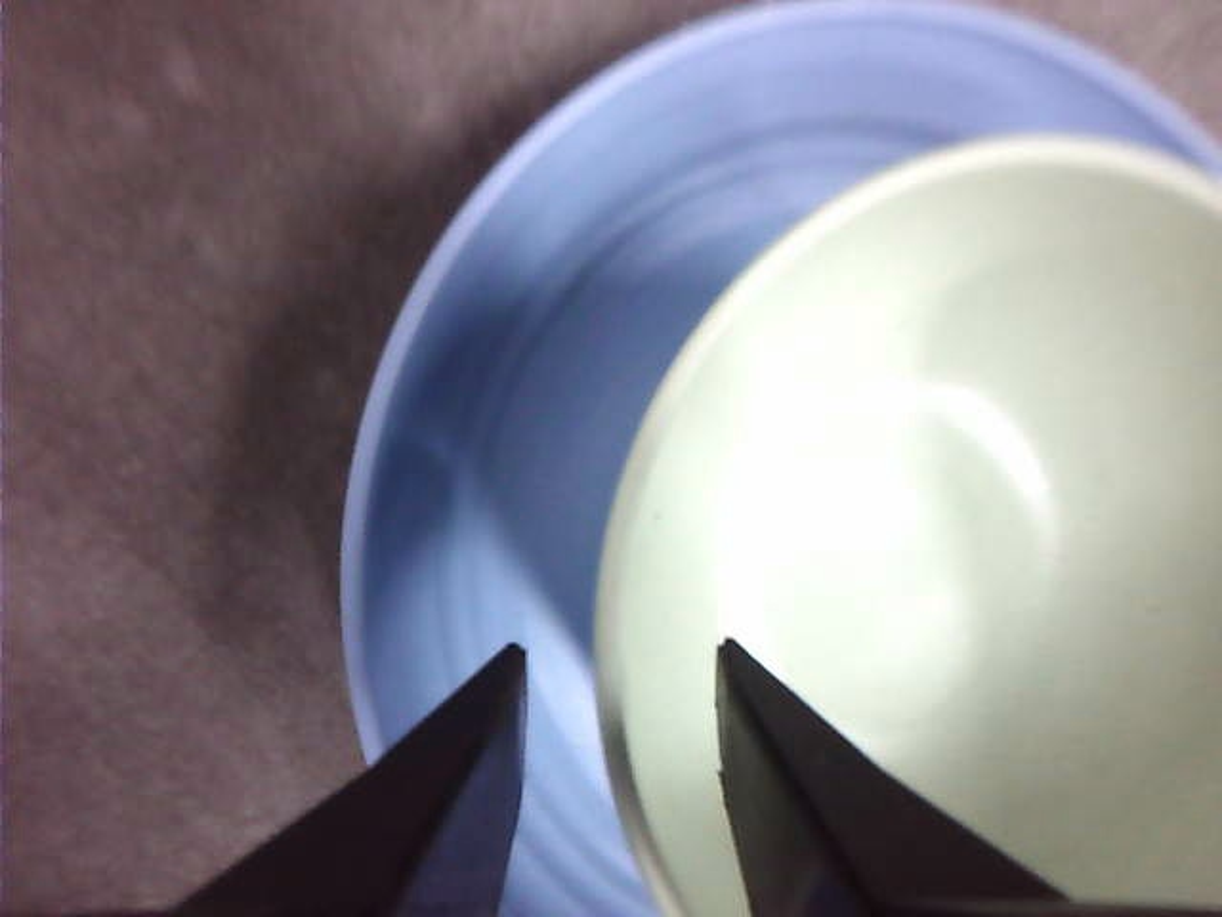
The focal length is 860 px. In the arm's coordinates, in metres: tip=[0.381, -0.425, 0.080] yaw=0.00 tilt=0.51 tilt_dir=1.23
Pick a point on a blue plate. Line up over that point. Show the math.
Blue plate: pixel (554, 304)
Spot straight below the gripper: (632, 668)
Gap right in the image: about -0.009 m
Gap up in the image: about 0.061 m
Image right, in the arm's axes = (cos(yaw), sin(yaw)) = (cos(0.00), sin(0.00)) = (1.000, 0.000)
Image up, in the arm's axes = (-sin(yaw), cos(yaw)) = (0.000, 1.000)
Move = gap right * image right + gap up * image up = -0.009 * (1.000, 0.000) + 0.061 * (0.000, 1.000) = (-0.009, 0.061) m
New position = tip + move = (0.381, -0.425) + (-0.009, 0.061) = (0.372, -0.364) m
Length of the move = sqrt((-0.009)^2 + 0.061^2) = 0.062 m
Lined up before moving (within 0.02 m)? 0.062 >= 0.02, so no
